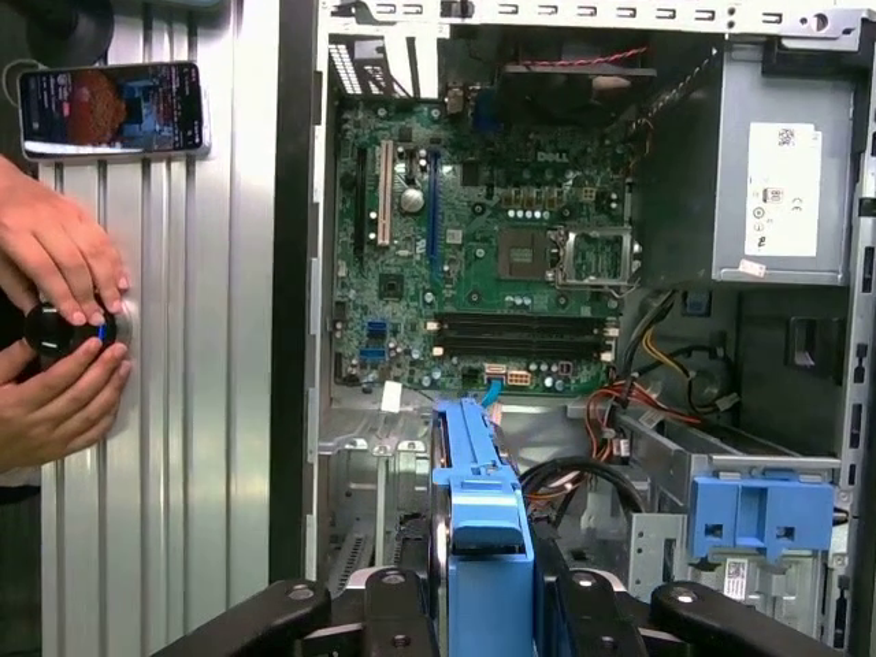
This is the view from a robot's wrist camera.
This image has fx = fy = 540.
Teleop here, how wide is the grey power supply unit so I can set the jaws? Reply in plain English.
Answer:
Around 14 cm across.
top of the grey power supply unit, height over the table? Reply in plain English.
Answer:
Its top is 15 cm up.
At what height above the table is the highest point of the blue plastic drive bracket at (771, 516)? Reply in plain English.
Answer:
It reaches 16 cm.
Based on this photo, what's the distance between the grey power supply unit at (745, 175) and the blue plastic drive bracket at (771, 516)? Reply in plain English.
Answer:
20 cm
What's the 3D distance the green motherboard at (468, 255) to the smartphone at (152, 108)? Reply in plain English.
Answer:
Just about 30 cm.
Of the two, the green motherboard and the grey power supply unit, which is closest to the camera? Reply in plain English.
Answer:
Going with the grey power supply unit.
